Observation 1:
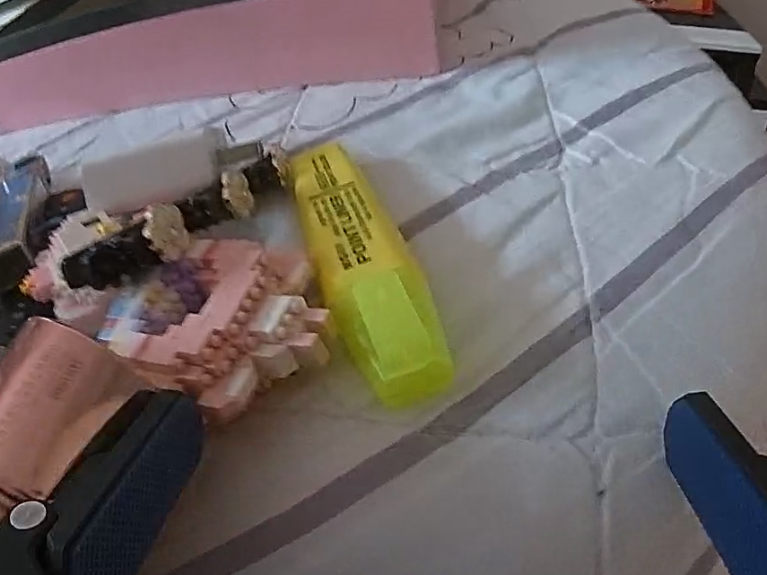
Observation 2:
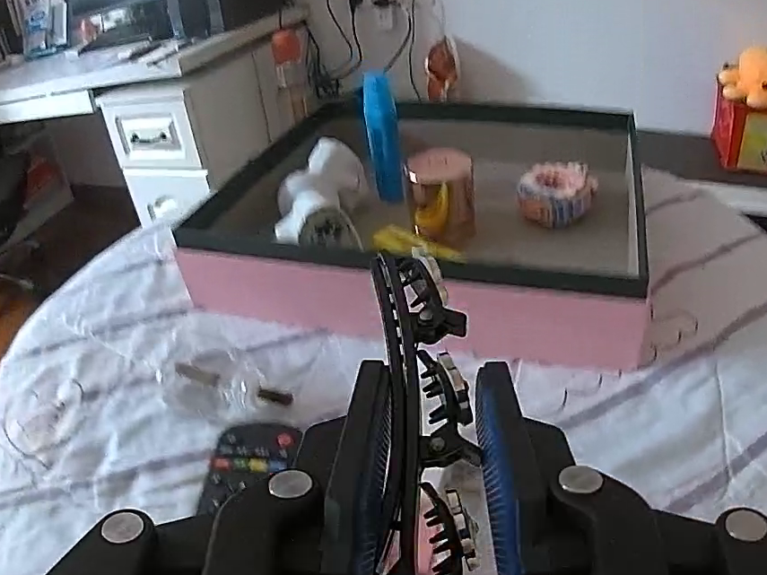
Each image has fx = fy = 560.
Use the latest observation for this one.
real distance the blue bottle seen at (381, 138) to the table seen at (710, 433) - 12 in
